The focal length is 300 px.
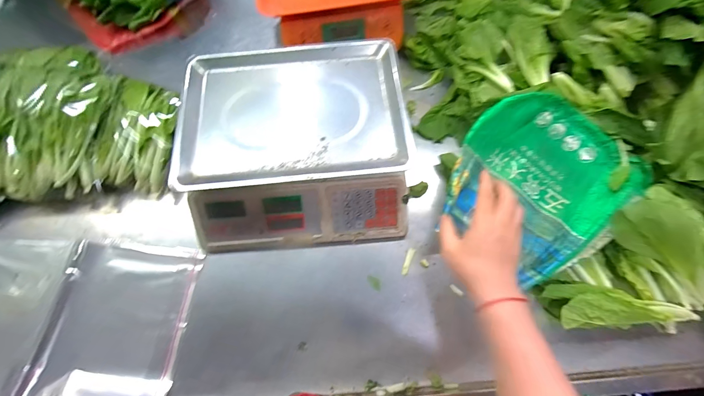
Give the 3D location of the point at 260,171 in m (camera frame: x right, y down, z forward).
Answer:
(-0.129, -0.037, 0.424)

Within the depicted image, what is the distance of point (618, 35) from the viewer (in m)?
0.45

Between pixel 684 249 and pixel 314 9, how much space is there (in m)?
0.67

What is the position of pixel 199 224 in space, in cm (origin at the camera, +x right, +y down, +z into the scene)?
(-23.8, 4.1, 46.9)

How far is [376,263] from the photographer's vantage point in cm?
47.6

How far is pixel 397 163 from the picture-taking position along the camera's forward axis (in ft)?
1.40

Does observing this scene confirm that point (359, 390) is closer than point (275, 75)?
Yes

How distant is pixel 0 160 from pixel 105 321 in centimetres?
29.7

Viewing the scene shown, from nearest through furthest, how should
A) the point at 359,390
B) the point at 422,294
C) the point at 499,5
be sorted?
the point at 359,390
the point at 422,294
the point at 499,5

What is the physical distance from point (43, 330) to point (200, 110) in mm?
393

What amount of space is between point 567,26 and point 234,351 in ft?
2.36

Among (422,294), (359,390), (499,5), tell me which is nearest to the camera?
(359,390)

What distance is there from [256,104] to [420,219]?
32.6 centimetres

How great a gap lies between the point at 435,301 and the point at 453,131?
30.7 cm

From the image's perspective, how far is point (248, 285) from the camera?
46.8cm

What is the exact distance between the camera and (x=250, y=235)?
1.558 ft

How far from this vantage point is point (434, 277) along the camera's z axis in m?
0.47

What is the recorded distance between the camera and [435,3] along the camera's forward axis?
682mm

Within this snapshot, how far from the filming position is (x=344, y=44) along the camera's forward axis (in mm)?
504

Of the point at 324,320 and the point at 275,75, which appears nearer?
the point at 324,320

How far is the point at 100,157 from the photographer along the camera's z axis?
19.07 inches

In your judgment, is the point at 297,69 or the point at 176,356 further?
the point at 297,69

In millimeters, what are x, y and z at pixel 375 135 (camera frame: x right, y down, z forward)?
(35, -92, 446)
